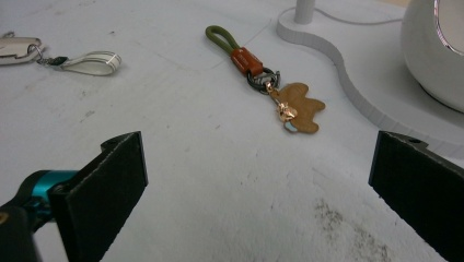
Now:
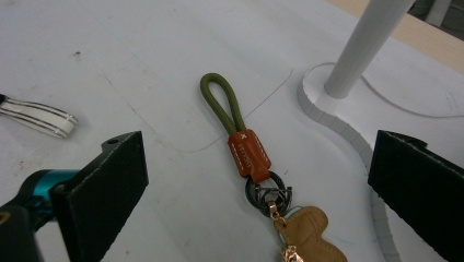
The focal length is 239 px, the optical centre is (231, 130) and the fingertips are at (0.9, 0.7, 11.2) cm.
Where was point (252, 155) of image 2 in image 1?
[248, 59]
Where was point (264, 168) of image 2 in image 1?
[258, 65]
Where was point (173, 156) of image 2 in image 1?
[192, 74]
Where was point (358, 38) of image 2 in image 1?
out of view
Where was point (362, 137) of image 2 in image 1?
[325, 39]
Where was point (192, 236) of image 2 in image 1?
[213, 112]
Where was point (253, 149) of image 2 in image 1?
[249, 56]
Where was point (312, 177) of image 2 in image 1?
[294, 70]
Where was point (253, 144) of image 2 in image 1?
[248, 54]
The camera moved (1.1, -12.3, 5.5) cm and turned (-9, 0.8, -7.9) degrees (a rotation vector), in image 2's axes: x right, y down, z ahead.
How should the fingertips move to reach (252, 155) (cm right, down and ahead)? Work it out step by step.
In image 1: (248, 59)
Lens distortion: small
Corrected for the turn = (248, 59) rotated by (9, -0.8, 7.9) degrees = (258, 19)
Disparity in y = 19 - 155 = -136 px
Pixels from centre = 19 - 130 = -111 px
Depth = (focal length * move down - pixels from centre * move ahead) / disparity = (239 * (-12.3) - (-111) * 5.5) / (-136) = (-2939.7 - (-610.5)) / (-136) = -2329.2 / (-136) = 17.1 cm
Right of the camera = (x - centre x) * depth / focal length = (252 - 231) * 17.1 / 239 = 1.5 cm
Down from the camera = (y - centre y) * depth / focal length = (155 - 130) * 17.1 / 239 = 1.8 cm
From the fingertips = (right, down, depth) - fingertips = (1.5, 1.8, 17.1) - (0.9, 0.7, 11.2) = (0.6, 1.1, 5.9) cm
Is that point where the fingertips would close? no
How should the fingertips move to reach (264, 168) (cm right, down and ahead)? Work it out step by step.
In image 1: (258, 65)
Lens distortion: small
Corrected for the turn = (258, 65) rotated by (9, -0.8, 7.9) degrees = (268, 27)
Disparity in y = 27 - 168 = -141 px
Pixels from centre = 27 - 130 = -103 px
Depth = (focal length * move down - pixels from centre * move ahead) / disparity = (239 * (-12.3) - (-103) * 5.5) / (-141) = (-2939.7 - (-566.5)) / (-141) = -2373.2 / (-141) = 16.8 cm
Right of the camera = (x - centre x) * depth / focal length = (264 - 231) * 16.8 / 239 = 2.3 cm
Down from the camera = (y - centre y) * depth / focal length = (168 - 130) * 16.8 / 239 = 2.7 cm
From the fingertips = (right, down, depth) - fingertips = (2.3, 2.7, 16.8) - (0.9, 0.7, 11.2) = (1.4, 2.0, 5.6) cm
Is that point where the fingertips would close? no
